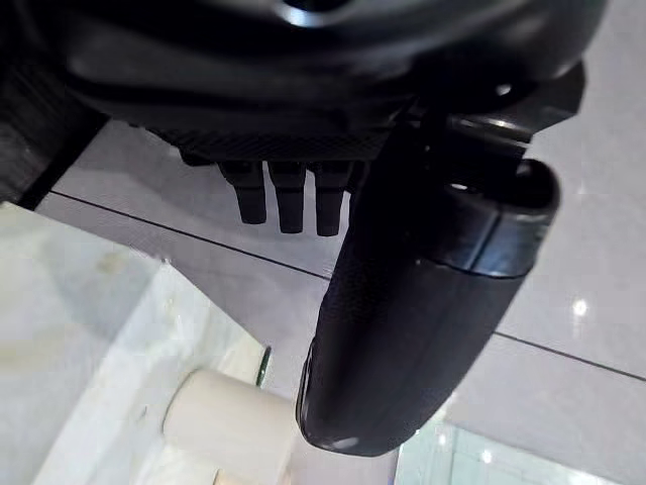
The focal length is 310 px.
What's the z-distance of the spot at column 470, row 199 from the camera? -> Around 1.7 in.
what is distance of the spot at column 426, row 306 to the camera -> Around 2.1 in.
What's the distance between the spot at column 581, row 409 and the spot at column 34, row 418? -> Around 31.2 in.
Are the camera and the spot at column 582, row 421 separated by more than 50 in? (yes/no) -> No.
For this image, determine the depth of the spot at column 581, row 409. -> Around 23.2 in.
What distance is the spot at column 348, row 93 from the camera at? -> Around 1.9 in.
